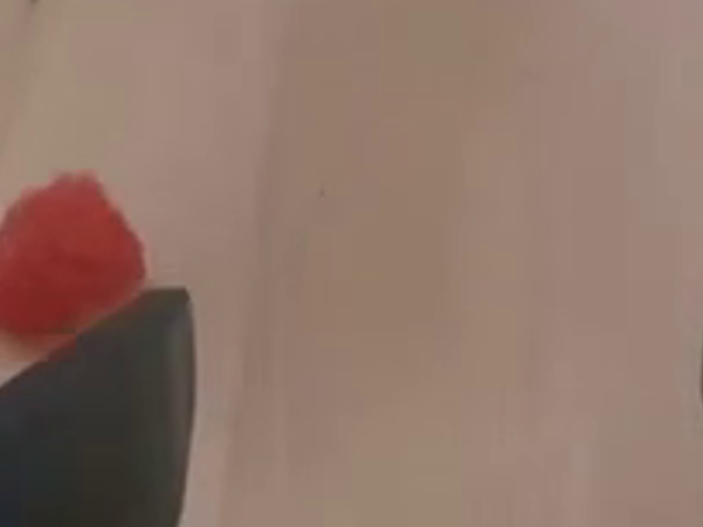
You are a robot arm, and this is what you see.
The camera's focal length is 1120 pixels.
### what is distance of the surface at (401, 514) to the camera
The range from the camera to the surface at (401, 514) is 0.172 m.

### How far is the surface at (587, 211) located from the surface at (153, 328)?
Measured point to point, the surface at (587, 211) and the surface at (153, 328) are 0.132 m apart.

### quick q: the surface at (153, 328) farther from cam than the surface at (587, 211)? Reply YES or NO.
NO

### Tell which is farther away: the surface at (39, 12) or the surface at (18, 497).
Depth comparison of the surface at (39, 12) and the surface at (18, 497): the farther is the surface at (39, 12).

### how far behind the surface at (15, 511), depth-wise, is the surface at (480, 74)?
The offset in depth of the surface at (480, 74) relative to the surface at (15, 511) is 0.163 m.

